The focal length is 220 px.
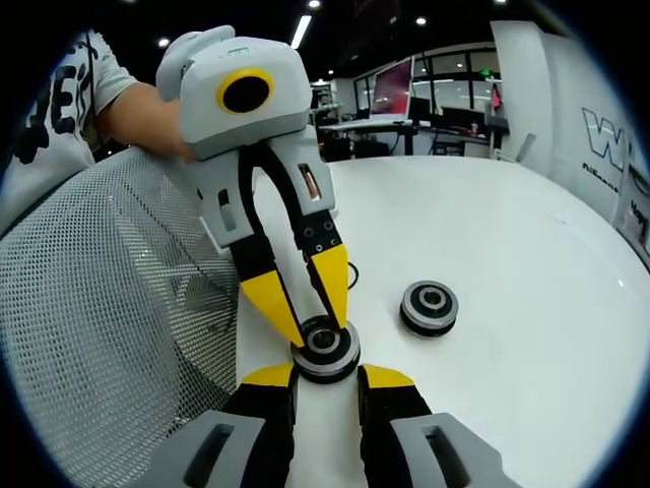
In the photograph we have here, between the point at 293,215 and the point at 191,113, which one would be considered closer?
the point at 191,113

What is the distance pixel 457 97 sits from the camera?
1.948m

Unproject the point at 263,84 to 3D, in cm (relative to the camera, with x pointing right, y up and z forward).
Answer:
(-3.0, 8.2, 7.4)

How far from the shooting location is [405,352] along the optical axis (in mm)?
125

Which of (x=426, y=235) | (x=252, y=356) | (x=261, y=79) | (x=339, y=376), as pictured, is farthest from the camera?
(x=426, y=235)

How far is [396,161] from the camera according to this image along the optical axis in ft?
1.637

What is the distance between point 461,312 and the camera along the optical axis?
140 millimetres

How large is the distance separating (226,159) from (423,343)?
0.172m

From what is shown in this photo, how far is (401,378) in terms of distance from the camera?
0.088 metres

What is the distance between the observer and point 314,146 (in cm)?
12.5

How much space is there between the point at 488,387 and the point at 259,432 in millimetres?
133

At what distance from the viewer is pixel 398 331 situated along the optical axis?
0.454 feet

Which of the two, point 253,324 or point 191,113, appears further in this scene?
point 253,324

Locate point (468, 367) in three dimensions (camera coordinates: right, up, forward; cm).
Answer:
(9.2, -7.2, 10.5)

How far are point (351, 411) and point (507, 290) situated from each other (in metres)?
0.168

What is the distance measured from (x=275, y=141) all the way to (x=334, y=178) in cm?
30.7

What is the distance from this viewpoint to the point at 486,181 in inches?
14.37

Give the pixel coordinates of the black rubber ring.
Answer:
(325, 373)
